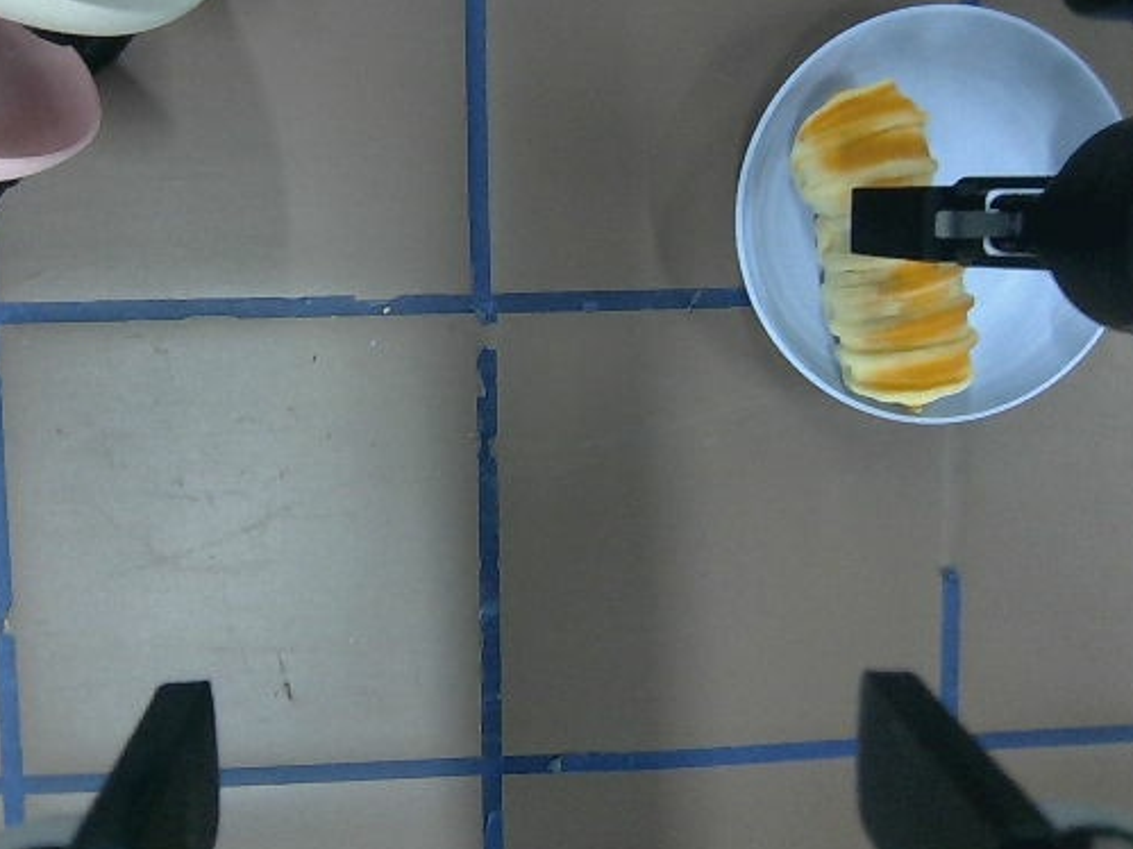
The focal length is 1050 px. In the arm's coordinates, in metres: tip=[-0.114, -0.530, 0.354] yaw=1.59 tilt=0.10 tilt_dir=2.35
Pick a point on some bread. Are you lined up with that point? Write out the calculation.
Bread: at (897, 314)
Spot straight below the gripper: (427, 408)
Gap right in the picture ≈ 0.216 m
Gap up in the picture ≈ 0.042 m
Picture right, in the arm's axes = (cos(yaw), sin(yaw)) = (cos(1.59), sin(1.59)) = (-0.019, 1.000)
Picture up, in the arm's axes = (-sin(yaw), cos(yaw)) = (-1.000, -0.019)
Move = gap right × picture right + gap up × picture up = 0.216 × (-0.019, 1.000) + 0.042 × (-1.000, -0.019) = (-0.046, 0.215) m
Target = tip + move = (-0.114, -0.530) + (-0.046, 0.215) = (-0.160, -0.315) m
Length of the move = √((-0.046)² + 0.215²) = 0.220 m
Lined up (within 0.02 m)? 0.220 ≥ 0.02, so no
